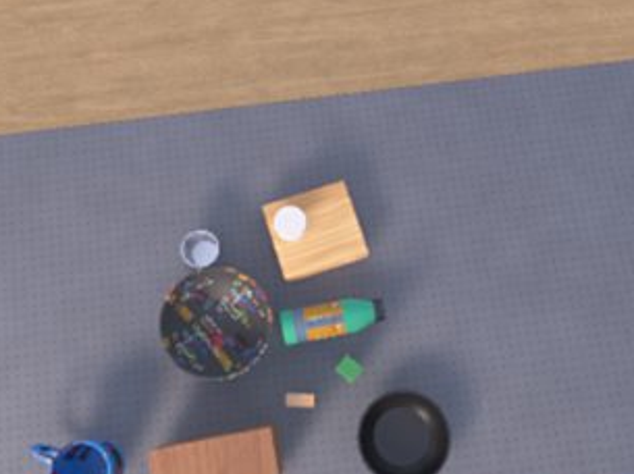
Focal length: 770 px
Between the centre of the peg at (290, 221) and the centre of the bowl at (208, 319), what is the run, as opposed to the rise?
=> roughly 0.165 m
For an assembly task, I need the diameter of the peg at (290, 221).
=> roughly 0.041 m
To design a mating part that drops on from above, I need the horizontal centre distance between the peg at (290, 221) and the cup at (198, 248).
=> roughly 0.126 m
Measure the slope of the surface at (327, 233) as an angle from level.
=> roughly 0 deg
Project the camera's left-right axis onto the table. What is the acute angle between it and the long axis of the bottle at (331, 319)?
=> roughly 11 deg
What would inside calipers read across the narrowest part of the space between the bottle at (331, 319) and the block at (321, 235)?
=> roughly 0.041 m
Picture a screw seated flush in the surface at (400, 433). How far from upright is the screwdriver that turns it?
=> roughly 0 deg
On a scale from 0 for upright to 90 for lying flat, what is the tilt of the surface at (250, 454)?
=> roughly 90 deg
